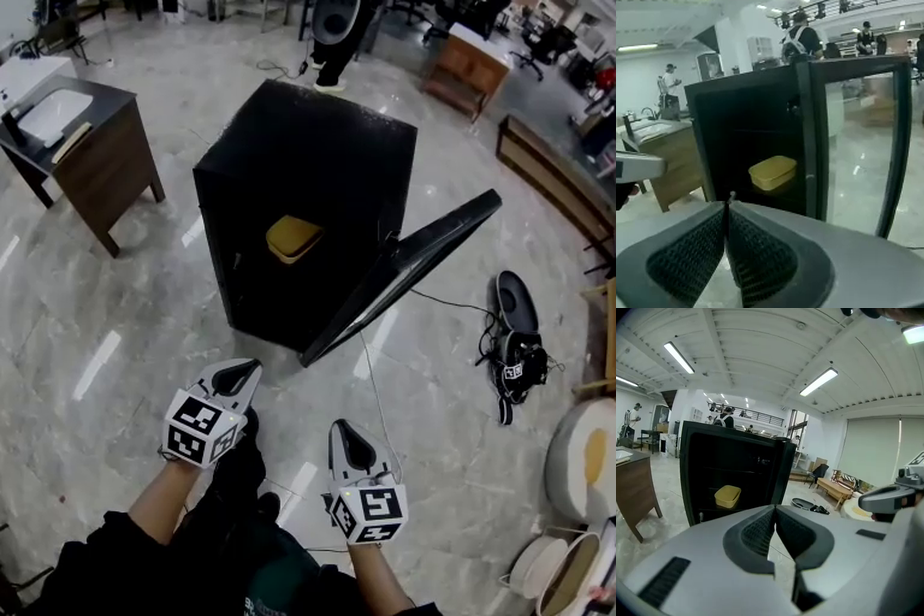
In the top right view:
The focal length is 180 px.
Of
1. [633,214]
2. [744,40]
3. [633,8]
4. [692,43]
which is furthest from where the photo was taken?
[692,43]

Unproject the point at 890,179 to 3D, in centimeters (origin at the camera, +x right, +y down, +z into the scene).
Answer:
(39.2, 9.2, 57.2)

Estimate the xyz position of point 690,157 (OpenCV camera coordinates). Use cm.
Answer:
(-61.9, 4.4, 133.2)

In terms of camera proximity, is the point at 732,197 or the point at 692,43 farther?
the point at 692,43

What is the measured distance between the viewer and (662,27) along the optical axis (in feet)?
11.349

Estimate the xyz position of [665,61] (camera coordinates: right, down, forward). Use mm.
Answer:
(-3171, -2815, 4404)

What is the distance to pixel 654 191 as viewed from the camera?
44.68 inches

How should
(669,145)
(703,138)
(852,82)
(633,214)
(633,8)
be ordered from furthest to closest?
1. (633,8)
2. (633,214)
3. (669,145)
4. (703,138)
5. (852,82)

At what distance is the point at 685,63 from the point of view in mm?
4793

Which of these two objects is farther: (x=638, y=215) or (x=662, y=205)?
(x=638, y=215)

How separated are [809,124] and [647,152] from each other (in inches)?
44.69

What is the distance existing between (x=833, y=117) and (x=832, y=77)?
0.263 ft

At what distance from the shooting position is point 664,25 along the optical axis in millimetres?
3358

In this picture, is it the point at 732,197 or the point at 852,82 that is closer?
the point at 852,82

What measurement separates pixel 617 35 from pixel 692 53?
2.443 meters

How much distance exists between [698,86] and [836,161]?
15.69 inches

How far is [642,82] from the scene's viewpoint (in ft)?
13.664

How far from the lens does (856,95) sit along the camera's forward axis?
378 millimetres

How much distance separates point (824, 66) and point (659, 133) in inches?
48.50

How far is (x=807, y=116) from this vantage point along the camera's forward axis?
1.036ft

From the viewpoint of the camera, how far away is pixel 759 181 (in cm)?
61.2

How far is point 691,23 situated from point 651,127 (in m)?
4.248

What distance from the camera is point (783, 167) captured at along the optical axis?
2.155 ft
